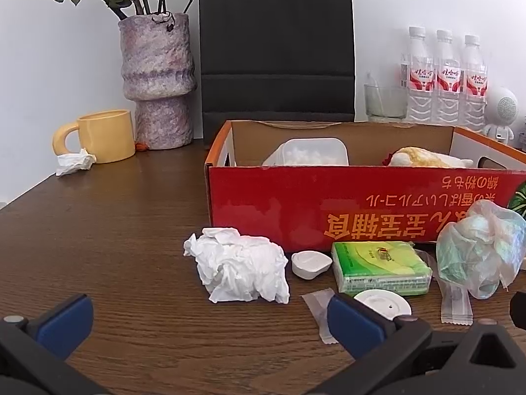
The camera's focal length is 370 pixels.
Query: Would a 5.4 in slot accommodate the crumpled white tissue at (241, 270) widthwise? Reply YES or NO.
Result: YES
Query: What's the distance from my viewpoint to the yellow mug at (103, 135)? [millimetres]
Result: 582 mm
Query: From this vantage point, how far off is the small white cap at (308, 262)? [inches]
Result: 10.1 in
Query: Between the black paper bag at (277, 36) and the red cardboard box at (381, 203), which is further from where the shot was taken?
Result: the black paper bag
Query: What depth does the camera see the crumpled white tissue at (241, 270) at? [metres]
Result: 0.236 m
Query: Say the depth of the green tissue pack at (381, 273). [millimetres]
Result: 224 mm
